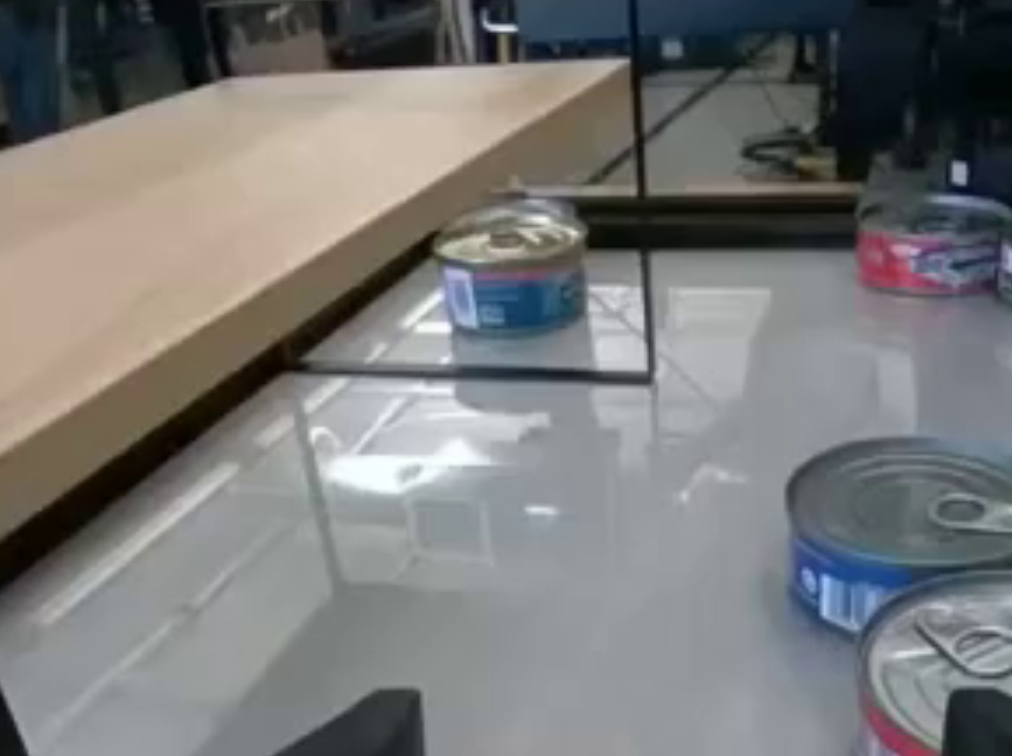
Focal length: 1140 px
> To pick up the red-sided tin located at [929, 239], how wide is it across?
7.4 centimeters
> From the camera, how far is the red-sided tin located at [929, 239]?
61.5 centimeters
